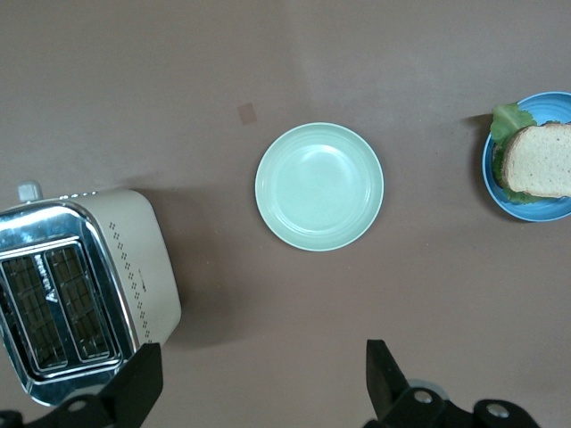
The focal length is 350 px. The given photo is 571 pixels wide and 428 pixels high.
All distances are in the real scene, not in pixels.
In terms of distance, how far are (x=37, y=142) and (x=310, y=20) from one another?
469 millimetres

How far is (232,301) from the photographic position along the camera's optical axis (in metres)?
0.588

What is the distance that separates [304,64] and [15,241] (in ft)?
1.467

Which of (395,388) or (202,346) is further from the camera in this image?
(202,346)

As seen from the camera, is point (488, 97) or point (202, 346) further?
point (202, 346)

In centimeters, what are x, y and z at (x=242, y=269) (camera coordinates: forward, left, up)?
(57.9, 7.7, -8.7)

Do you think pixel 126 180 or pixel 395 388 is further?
pixel 126 180

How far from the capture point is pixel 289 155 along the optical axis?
0.539m

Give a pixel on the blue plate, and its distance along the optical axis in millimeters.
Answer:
(535,206), 552 millimeters

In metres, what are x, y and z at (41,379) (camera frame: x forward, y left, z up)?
(0.409, 0.294, -0.193)

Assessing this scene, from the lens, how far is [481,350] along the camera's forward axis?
1.968 ft

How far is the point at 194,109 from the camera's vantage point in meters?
0.541

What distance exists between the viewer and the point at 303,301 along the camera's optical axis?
23.13 inches

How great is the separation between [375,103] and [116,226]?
1.353 feet

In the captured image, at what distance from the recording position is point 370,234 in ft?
1.869

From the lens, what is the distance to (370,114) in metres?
0.542

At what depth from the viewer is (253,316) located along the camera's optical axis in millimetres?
591

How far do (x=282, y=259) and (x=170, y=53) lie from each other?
36.9 cm
